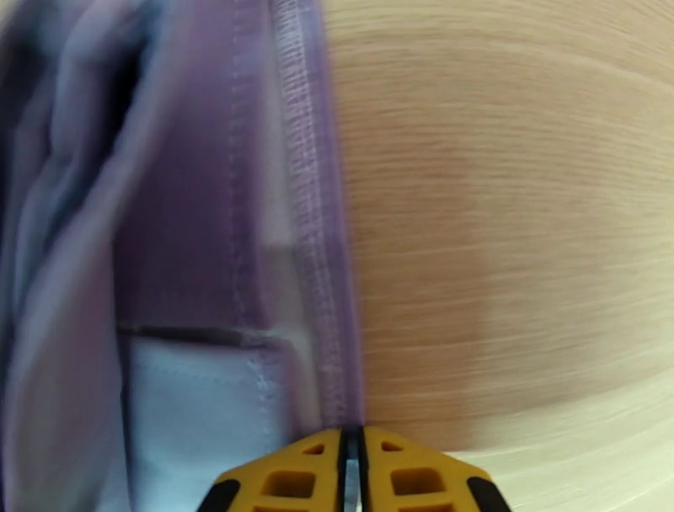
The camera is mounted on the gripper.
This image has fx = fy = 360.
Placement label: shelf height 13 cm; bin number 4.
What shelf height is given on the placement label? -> 13 cm
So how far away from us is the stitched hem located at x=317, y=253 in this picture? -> ~3.0 inches.
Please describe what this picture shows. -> A stitched purple and grey-lavender fabric item lies on a light wood-grain surface, with a pair of yellow and black gripper fingers visible at the bottom edge.
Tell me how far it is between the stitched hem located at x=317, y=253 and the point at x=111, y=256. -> ~2.3 inches.
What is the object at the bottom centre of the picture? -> Yellow and black gripper fingers
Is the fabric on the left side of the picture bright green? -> No, the fabric is purple and grey-lavender rather than bright green.
